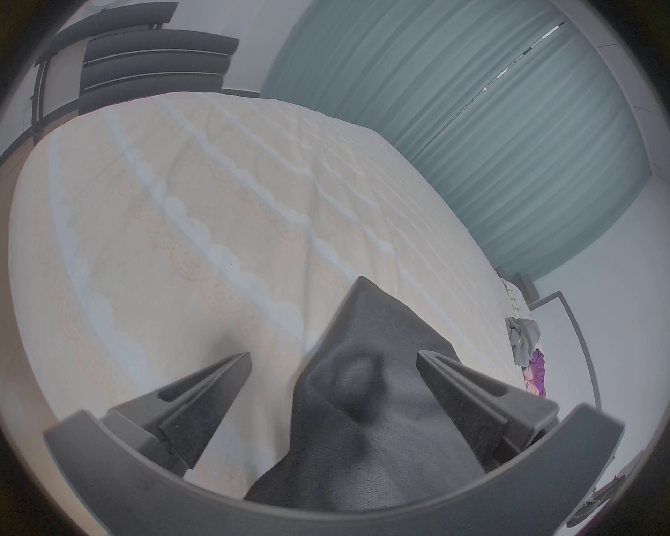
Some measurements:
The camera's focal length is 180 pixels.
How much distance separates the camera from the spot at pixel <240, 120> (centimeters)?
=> 19.5 cm
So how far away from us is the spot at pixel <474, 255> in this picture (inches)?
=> 27.6 in
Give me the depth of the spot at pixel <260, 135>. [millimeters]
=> 202 mm
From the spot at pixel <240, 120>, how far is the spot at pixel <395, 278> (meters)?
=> 0.304 m
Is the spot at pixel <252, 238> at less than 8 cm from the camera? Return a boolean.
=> false
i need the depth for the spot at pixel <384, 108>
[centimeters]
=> 108.9 cm
